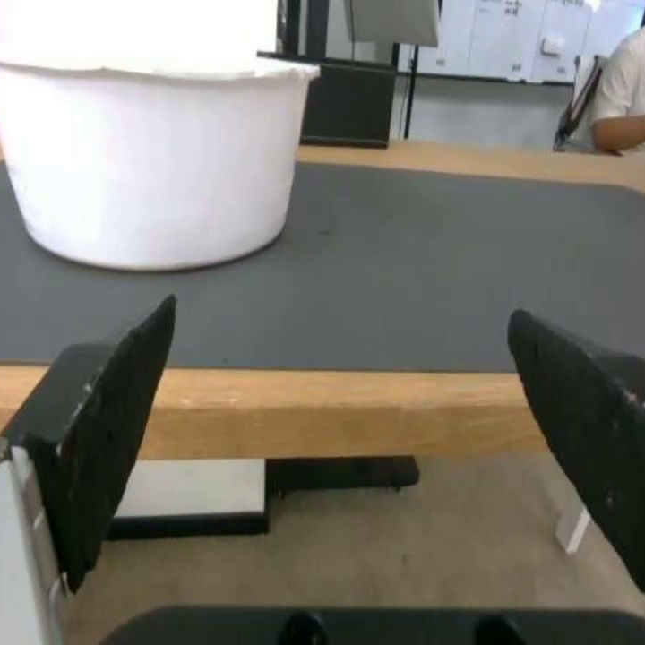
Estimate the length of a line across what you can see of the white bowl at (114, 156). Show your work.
Actual size ≈ 18.3 cm
Edge pixels: (2, 148), (293, 171)
Size in pixels = √((293 - 2)² + (171 - 148)²) = 292 px
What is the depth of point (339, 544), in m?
1.093
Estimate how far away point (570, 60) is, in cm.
283.0
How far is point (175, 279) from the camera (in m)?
0.279
